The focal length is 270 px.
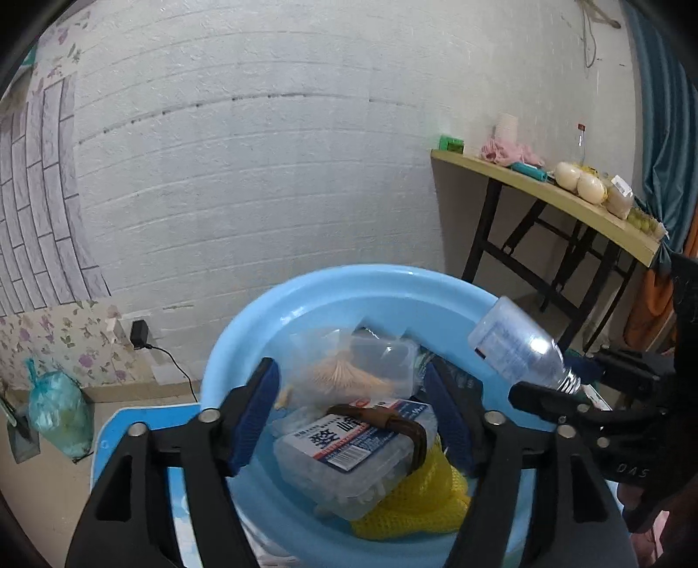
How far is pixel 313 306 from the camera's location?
0.237 meters

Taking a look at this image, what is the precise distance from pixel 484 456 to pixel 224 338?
0.163 m

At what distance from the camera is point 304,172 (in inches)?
21.54

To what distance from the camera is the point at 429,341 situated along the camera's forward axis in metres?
0.258

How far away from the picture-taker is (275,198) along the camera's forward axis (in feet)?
1.823

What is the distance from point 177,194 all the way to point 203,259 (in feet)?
0.562

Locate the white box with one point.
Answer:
[354,450]

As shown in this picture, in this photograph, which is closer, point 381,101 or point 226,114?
point 226,114

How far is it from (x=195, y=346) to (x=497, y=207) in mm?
969

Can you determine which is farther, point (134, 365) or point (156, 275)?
point (134, 365)

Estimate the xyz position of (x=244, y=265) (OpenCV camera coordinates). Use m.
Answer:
(-0.260, -0.064, 0.615)

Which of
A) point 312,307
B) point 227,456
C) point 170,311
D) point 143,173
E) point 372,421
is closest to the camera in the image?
point 227,456

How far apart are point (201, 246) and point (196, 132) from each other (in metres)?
0.260

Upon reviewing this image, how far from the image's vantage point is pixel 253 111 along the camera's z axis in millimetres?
426

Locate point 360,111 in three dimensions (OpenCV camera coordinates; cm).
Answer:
(2.1, -40.5, 50.2)

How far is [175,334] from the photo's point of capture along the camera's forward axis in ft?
2.080

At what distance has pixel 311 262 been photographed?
2.251 feet

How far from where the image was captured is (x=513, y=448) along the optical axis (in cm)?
5.8
